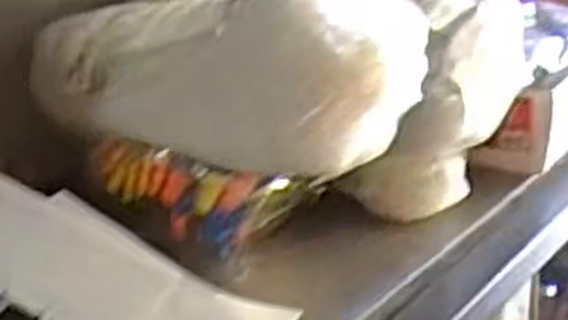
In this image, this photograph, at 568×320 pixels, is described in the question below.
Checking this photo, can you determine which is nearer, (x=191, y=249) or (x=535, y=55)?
(x=191, y=249)

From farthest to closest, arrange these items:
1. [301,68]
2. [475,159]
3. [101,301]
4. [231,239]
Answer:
[475,159] > [231,239] > [301,68] > [101,301]

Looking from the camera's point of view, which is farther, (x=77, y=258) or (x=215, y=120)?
(x=215, y=120)

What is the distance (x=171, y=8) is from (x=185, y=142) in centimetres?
8.8

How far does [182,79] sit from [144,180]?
3.59 inches

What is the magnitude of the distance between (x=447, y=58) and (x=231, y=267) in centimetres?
19.0

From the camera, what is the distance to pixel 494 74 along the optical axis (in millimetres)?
634

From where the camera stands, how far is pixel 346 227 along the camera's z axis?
2.158 ft

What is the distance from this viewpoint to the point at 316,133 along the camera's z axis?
50.5 cm

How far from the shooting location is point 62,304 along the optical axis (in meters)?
0.451

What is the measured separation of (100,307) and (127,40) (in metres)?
0.196

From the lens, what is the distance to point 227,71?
518 mm

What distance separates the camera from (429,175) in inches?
25.09

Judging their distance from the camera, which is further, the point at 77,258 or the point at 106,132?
the point at 106,132

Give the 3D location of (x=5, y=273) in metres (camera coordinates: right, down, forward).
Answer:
(-0.143, 0.059, 0.471)

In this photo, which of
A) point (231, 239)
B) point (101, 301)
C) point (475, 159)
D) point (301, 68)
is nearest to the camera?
point (101, 301)

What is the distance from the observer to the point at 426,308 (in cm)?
59.0

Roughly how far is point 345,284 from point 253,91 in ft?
0.489

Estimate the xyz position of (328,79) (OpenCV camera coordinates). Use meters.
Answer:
(0.024, -0.043, 0.499)

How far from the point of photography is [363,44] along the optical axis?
500mm

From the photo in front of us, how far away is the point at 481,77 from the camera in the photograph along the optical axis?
2.021 ft

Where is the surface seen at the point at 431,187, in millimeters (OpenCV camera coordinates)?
(100, 19, 631)

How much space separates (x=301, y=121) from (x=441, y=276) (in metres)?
0.161
